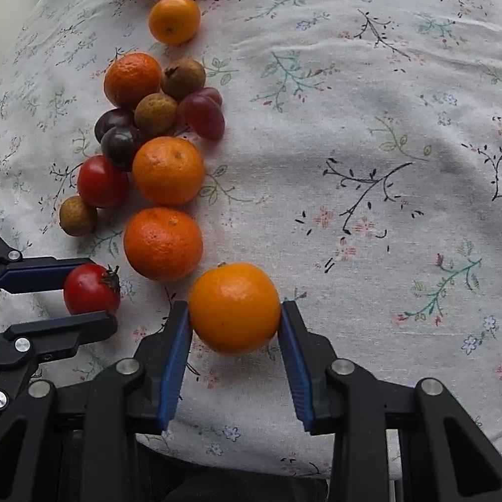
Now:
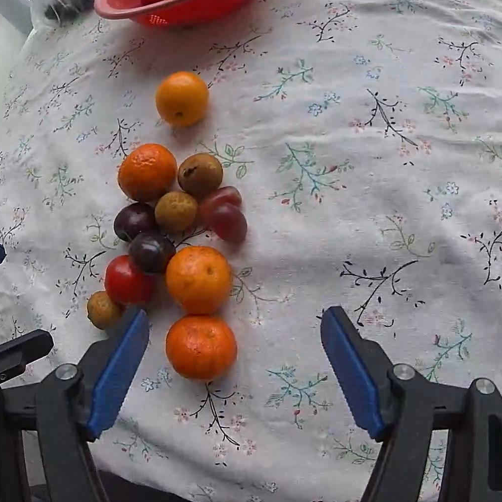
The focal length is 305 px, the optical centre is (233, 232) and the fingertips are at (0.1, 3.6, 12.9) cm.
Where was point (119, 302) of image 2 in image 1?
[89, 203]
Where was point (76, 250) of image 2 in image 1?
[60, 164]
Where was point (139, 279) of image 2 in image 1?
[111, 176]
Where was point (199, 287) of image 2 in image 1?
[164, 169]
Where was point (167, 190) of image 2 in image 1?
[149, 94]
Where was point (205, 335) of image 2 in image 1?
[166, 224]
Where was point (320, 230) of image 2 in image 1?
[302, 127]
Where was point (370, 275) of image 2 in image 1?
[357, 176]
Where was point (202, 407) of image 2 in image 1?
[163, 326]
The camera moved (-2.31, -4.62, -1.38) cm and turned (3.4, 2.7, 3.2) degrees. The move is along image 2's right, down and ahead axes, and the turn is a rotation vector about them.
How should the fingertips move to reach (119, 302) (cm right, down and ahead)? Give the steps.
In image 1: (89, 203)
Lens distortion: too large to triangulate
Estimated depth ≈ 17.7 cm
Right of the camera ≈ -7.1 cm
Down from the camera ≈ 4.4 cm
From the fingertips = (right, down, depth) − fingertips = (-7.1, 4.4, 17.7) − (0.1, 3.6, 12.9) = (-7.2, 0.8, 4.8) cm
Between the fingers? no
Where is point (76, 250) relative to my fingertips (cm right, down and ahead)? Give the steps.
In image 1: (60, 164)
Lens distortion: too large to triangulate
Estimated depth ≈ 21.3 cm
Right of the camera ≈ -12.2 cm
Down from the camera ≈ 1.4 cm
From the fingertips = (right, down, depth) − fingertips = (-12.2, 1.4, 21.3) − (0.1, 3.6, 12.9) = (-12.3, -2.2, 8.4) cm
Between the fingers? no
